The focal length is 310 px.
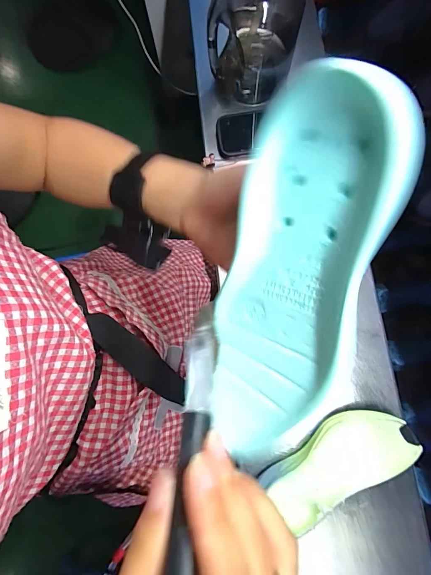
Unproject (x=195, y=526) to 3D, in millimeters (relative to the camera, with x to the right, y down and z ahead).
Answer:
(-7, 89, 119)

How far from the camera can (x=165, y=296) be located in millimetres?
426

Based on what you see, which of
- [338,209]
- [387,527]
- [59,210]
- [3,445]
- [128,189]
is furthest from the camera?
[59,210]

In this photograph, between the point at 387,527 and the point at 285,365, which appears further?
the point at 387,527

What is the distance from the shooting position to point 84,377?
268 millimetres

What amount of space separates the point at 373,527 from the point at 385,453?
11.1cm

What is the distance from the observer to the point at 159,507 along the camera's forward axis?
132 mm

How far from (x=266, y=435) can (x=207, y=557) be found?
88mm

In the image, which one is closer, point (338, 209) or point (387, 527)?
point (338, 209)

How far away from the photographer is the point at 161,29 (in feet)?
3.52

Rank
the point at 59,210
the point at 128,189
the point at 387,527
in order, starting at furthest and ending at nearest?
the point at 59,210 > the point at 387,527 > the point at 128,189

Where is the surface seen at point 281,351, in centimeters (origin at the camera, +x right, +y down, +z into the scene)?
(4.1, 3.9, 19.5)

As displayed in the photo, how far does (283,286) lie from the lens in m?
0.18

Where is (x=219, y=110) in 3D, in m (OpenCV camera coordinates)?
(0.008, -0.315, 0.554)

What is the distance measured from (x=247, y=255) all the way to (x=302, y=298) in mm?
42

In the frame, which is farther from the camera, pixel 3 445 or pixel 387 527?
pixel 387 527

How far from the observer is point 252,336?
8.06 inches

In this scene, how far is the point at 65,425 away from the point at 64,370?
0.191ft

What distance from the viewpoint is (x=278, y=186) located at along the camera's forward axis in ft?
0.57

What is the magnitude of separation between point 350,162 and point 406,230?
0.50 m

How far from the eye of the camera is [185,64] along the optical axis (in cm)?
110.7

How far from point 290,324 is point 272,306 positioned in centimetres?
1.5

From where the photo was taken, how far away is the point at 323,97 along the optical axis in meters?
0.14
